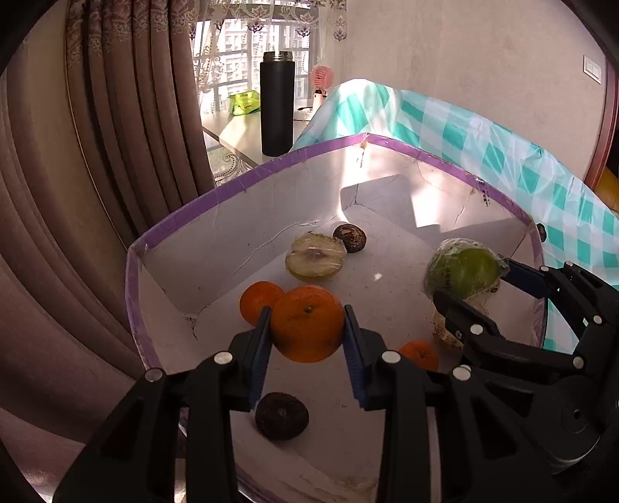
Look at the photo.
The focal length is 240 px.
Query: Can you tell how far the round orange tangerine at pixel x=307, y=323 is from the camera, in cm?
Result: 9.9 cm
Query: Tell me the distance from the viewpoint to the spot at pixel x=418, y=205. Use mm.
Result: 294 mm
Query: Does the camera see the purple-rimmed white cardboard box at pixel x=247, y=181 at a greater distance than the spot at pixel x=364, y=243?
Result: No
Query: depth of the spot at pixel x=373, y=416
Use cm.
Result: 16.5 cm
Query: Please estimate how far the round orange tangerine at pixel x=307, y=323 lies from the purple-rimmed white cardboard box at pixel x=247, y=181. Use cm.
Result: 15.3 cm
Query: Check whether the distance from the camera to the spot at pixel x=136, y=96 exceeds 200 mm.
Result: Yes
